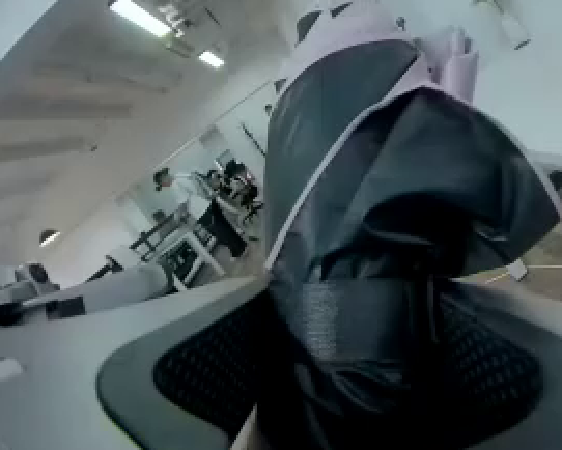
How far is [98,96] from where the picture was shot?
204.02 inches

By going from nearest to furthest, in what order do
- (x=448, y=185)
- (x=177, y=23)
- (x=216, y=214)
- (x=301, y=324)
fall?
(x=448, y=185) → (x=301, y=324) → (x=177, y=23) → (x=216, y=214)

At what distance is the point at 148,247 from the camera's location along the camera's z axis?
521.4cm

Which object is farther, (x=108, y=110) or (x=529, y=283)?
(x=108, y=110)

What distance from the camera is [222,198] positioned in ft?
16.569

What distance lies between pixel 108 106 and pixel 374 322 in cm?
696.2

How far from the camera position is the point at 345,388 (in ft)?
0.332

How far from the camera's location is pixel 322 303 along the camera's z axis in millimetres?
102

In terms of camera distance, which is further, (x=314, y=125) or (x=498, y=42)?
(x=498, y=42)

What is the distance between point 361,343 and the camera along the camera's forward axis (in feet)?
0.331

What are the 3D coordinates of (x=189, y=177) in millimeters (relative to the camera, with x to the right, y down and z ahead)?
(-1440, -701, 4938)

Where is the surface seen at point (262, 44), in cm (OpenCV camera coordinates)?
(-45.0, -324.0, 512.7)

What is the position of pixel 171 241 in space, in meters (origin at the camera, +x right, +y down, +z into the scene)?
(-1.614, 0.280, 4.766)

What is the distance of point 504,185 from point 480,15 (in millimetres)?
1323

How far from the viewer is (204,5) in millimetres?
3334

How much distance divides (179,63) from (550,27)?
602.8 centimetres

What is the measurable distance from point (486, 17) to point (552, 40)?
1.188 feet

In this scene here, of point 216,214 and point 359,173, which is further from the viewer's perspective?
point 216,214

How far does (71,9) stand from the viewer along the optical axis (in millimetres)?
1286

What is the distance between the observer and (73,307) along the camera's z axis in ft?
0.644

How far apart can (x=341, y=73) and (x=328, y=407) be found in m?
0.115

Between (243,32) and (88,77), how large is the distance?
281.6cm

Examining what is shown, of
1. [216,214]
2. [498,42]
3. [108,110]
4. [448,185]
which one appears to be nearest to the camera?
[448,185]
